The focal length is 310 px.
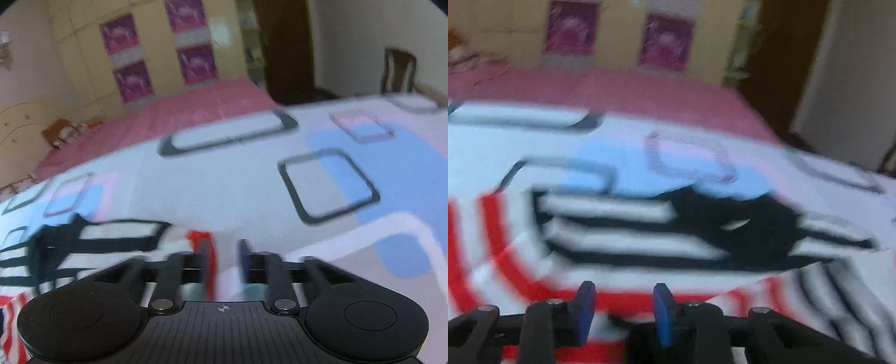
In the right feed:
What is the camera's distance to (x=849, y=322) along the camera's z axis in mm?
203

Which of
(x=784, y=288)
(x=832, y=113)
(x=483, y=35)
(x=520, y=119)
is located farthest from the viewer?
(x=832, y=113)

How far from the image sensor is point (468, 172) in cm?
25.0

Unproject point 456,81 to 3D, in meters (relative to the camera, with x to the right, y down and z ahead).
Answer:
(-0.979, -0.510, 1.140)

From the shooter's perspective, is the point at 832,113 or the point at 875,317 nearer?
the point at 875,317

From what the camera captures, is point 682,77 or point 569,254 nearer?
point 569,254

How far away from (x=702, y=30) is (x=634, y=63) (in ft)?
1.998

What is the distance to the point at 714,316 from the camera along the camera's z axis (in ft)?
0.291

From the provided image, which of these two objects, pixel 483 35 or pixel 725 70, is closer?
pixel 483 35

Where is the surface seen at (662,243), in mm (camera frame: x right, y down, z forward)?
(-7, 47, 236)

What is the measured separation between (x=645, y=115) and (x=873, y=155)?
2107 mm

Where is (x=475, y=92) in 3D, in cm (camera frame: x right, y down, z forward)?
(-83.5, -42.1, 111.6)

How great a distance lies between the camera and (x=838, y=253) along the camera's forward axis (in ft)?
0.934

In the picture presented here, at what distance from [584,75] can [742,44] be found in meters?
1.771

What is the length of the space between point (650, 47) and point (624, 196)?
2221mm

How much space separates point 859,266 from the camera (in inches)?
10.65

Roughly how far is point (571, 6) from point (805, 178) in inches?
84.79

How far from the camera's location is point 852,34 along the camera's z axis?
244.1cm

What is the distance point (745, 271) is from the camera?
232 mm

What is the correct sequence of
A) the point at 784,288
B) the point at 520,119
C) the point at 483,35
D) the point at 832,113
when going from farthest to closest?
1. the point at 832,113
2. the point at 483,35
3. the point at 520,119
4. the point at 784,288

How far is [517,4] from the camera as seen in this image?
177.5cm

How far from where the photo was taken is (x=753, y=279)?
227mm

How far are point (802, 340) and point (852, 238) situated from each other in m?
0.296
